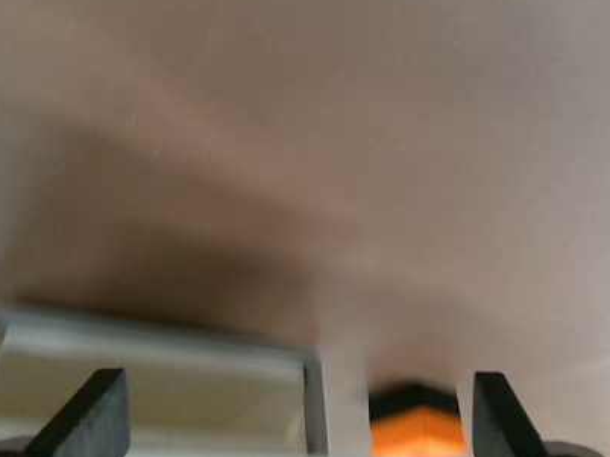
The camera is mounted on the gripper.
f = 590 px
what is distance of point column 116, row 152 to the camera About 325 millimeters.
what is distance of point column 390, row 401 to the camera About 658 millimeters.
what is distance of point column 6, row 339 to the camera About 454 millimeters.
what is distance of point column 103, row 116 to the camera About 302 millimeters.
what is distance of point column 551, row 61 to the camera About 275 millimeters.
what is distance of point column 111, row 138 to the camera About 316 millimeters.
